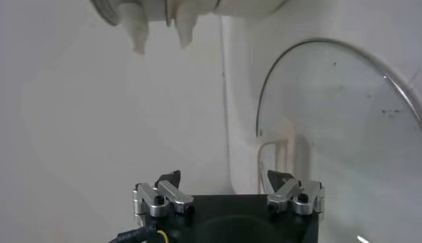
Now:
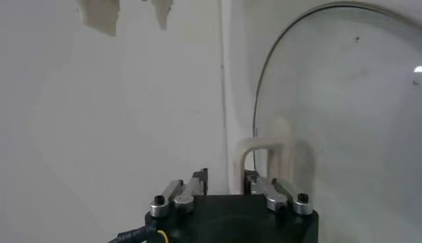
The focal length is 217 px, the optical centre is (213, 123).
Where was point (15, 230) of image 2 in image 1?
[35, 227]
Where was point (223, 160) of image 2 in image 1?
[225, 159]
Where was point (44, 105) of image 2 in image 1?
[62, 112]
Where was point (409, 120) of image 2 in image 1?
[367, 120]
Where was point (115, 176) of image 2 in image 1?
[127, 175]
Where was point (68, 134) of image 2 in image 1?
[84, 137]
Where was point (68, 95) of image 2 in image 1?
[85, 102]
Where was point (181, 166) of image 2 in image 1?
[187, 164]
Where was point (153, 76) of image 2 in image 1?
[161, 84]
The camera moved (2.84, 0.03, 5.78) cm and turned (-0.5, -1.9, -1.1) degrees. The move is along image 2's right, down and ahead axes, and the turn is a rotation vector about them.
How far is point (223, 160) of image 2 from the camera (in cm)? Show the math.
Same point in image 1: (225, 159)
Lens distortion: small
Corrected for the turn = (225, 159) rotated by (0.5, 1.9, 1.1) degrees = (232, 157)
Shift in x = 232 − 223 = 9 px, too small to triangulate
Depth by eye ≈ 58.5 cm
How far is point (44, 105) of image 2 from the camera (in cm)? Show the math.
Same point in image 1: (62, 112)
Lens distortion: small
Corrected for the turn = (62, 112) rotated by (0.5, 1.9, 1.1) degrees = (73, 108)
Shift in x = 73 − 44 = 29 px
Pixels from centre = 73 − 213 = -140 px
Depth = (focal length × move right − pixels from centre × move ahead) ÷ shift = (217 × 2.84 − (-140) × 5.78) ÷ 29 = (616.28 − (-809.2)) ÷ 29 = 1425.48 ÷ 29 = 49.2 cm
